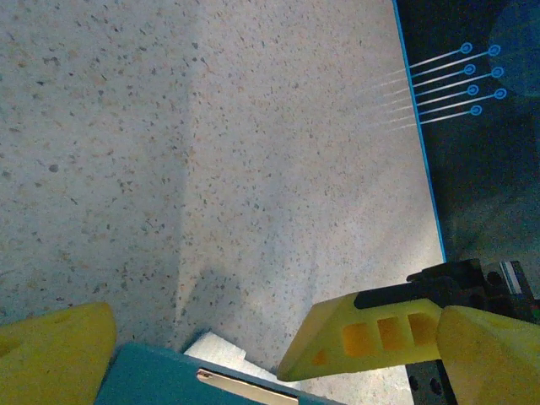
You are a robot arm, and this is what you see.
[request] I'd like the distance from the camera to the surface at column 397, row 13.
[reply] 60.7cm
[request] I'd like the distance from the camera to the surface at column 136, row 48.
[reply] 16.2cm
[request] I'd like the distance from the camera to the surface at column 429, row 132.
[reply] 65.1cm
